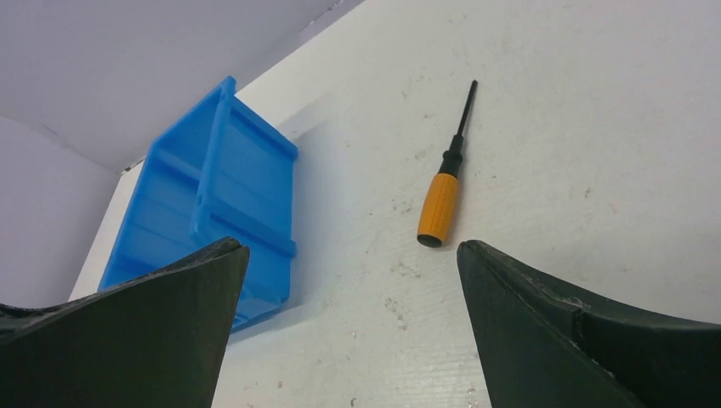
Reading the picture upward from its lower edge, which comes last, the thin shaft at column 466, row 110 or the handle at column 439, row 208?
The thin shaft

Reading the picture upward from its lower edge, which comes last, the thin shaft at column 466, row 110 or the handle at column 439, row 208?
The thin shaft

